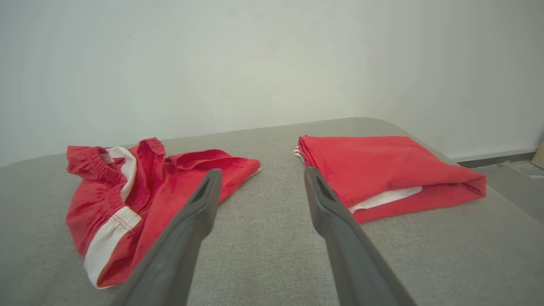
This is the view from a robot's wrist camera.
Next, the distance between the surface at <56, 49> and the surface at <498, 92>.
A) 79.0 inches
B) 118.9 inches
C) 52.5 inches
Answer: C
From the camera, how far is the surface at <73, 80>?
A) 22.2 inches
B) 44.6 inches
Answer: A
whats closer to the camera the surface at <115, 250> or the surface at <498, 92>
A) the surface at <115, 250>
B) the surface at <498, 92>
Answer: A
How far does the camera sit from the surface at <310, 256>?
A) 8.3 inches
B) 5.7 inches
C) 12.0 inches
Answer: A
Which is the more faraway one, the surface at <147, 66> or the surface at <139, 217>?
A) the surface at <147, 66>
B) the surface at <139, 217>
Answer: A
